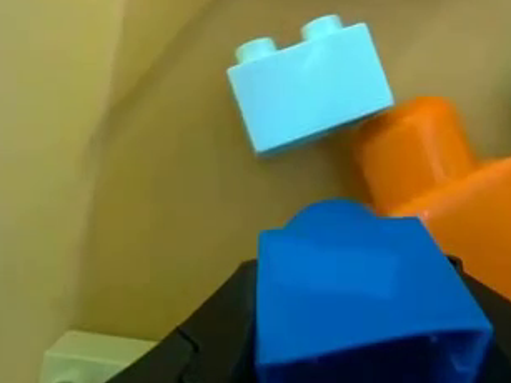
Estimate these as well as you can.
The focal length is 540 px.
Input: If a depth cutoff kept only the closer of the dark blue block near <363, 308> and the pale blue brick near <313, 84>, would the dark blue block near <363, 308> be kept?
Output: yes
Input: If this photo were flipped upside down, would the dark blue block near <363, 308> appear below the pale blue brick near <313, 84>?
Output: no
Input: Ignoring the half of the frame that the part of the tray near <17, 167> is missing from, which half remains to look at, right or left?
Output: left
Input: If the image is split into two equal columns numbered 0 and 1 from the right, which holds the tray near <17, 167>, column 1 or column 0?
Output: column 1
Input: Which direction should the pale blue brick near <313, 84> be pushed, toward the camera or away from the camera, so it ends up the same distance from the lens as the dark blue block near <363, 308>?
Output: toward the camera
